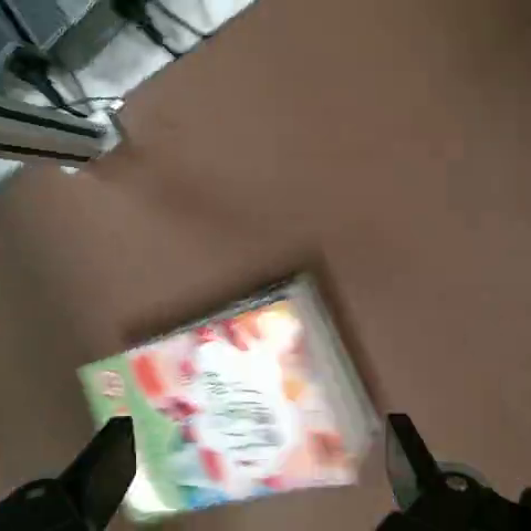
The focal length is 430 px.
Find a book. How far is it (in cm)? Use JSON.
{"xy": [248, 404], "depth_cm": 40.2}
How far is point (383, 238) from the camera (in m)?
0.404
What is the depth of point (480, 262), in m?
0.387
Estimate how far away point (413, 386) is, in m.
0.418
